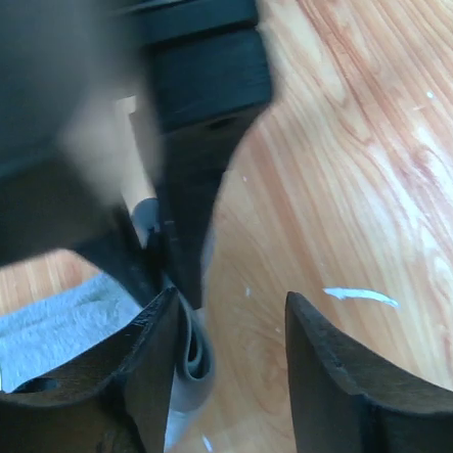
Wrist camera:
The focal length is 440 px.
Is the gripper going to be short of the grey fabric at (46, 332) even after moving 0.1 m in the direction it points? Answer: No
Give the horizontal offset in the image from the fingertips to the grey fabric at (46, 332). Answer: 4.4 in left
